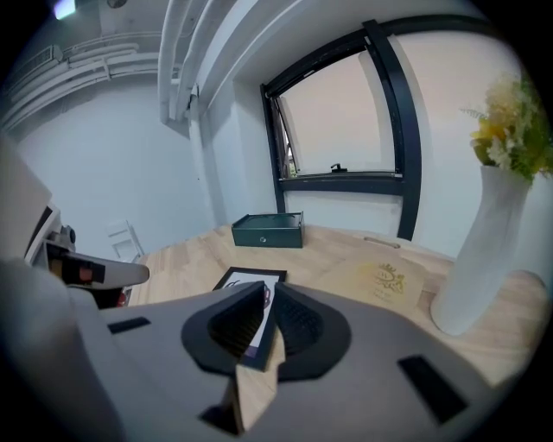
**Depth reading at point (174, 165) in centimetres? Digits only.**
137.4

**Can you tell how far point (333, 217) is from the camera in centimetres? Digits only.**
84.5

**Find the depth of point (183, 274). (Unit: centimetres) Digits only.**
33.2

